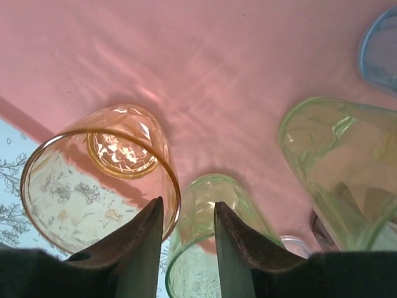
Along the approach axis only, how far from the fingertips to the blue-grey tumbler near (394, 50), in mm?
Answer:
Depth-wise, along the approach, the blue-grey tumbler near (394, 50) lies in front of the fingers by 89 mm.
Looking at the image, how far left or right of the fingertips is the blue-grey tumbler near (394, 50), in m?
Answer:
Centering the tool tip on the blue-grey tumbler near (394, 50) calls for a sideways translation of 0.128 m right.
